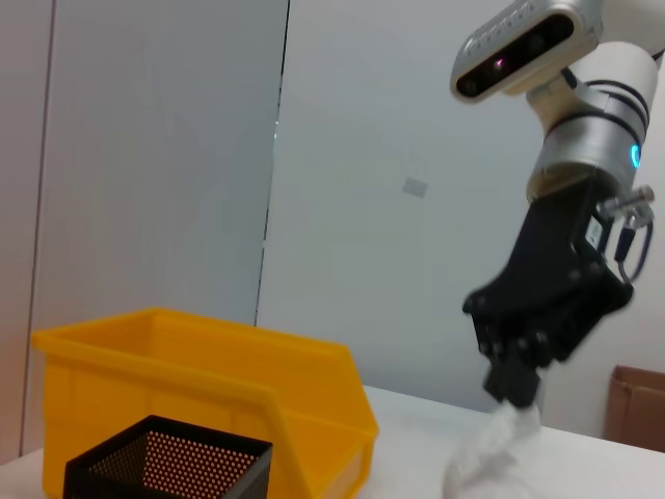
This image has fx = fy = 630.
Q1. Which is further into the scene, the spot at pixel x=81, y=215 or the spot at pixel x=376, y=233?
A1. The spot at pixel x=376, y=233

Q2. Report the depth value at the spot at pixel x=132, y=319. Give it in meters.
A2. 0.52 m

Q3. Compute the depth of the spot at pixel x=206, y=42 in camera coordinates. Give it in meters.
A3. 0.68 m

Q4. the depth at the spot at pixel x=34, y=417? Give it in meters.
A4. 0.52 m

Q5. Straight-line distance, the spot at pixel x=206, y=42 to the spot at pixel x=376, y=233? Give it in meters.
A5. 0.34 m

